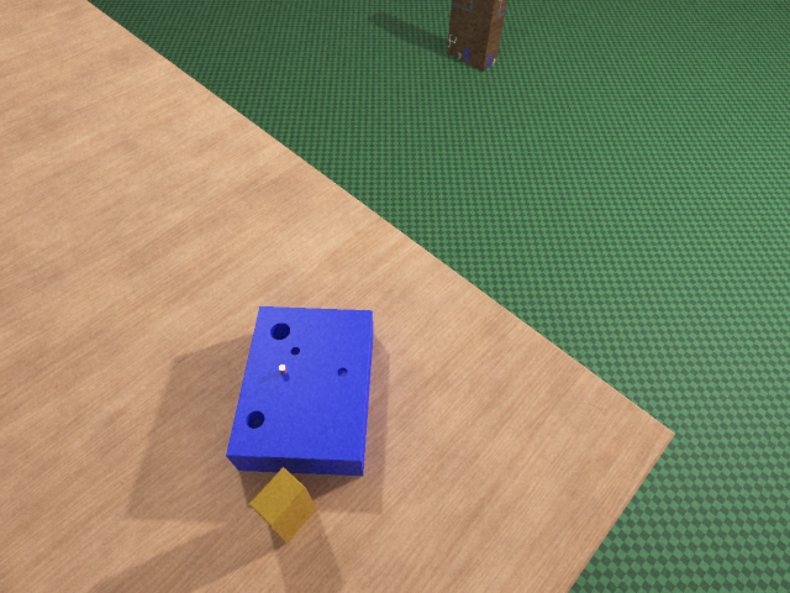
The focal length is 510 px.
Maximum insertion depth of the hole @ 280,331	0.8 inches
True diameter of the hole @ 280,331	0.6 inches
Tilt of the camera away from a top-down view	34°
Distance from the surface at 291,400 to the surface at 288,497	2.8 inches
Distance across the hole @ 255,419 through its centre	0.5 inches
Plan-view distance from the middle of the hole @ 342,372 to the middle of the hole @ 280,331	2.3 inches
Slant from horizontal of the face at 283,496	0°
